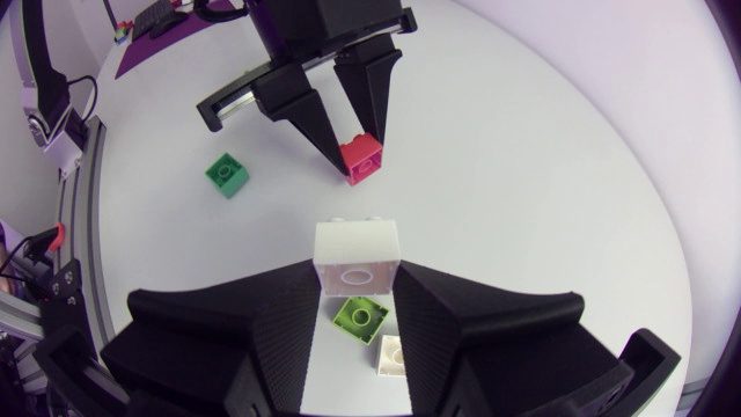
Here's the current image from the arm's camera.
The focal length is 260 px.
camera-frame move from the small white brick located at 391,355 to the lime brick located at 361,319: 22 mm to the left, 23 mm up and 16 mm forward
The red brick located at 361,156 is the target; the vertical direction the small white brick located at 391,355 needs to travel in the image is up.
